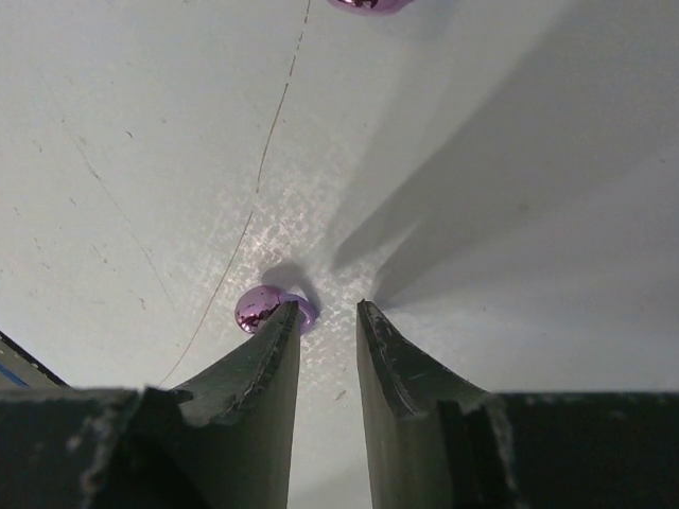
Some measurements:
Which of the surface at column 400, row 164 and the surface at column 677, row 133 is the camera farther from?
Looks like the surface at column 400, row 164.

Find the depth of the surface at column 525, row 258. Round it.
It's roughly 5 inches from the lens.

Give an estimate of the distance between the surface at column 677, row 133 and the surface at column 365, row 154. Round it.
About 3 inches.

Between the surface at column 377, row 202 and the surface at column 105, row 403, which is at greater depth?
the surface at column 377, row 202

